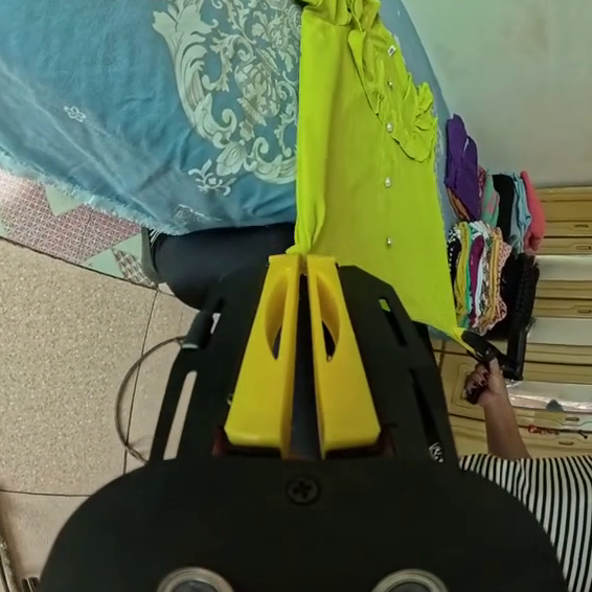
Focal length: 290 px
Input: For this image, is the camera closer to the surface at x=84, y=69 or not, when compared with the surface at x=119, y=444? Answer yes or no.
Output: Yes
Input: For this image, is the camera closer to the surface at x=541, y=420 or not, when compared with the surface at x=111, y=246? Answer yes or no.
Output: No
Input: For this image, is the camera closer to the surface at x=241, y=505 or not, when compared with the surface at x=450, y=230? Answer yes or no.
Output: Yes
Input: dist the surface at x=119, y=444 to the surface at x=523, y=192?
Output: 222 centimeters
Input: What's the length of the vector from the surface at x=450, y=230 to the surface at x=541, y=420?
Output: 142 centimeters
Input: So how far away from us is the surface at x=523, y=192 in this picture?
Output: 131 centimeters
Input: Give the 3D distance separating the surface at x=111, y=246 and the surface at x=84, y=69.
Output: 66 centimeters
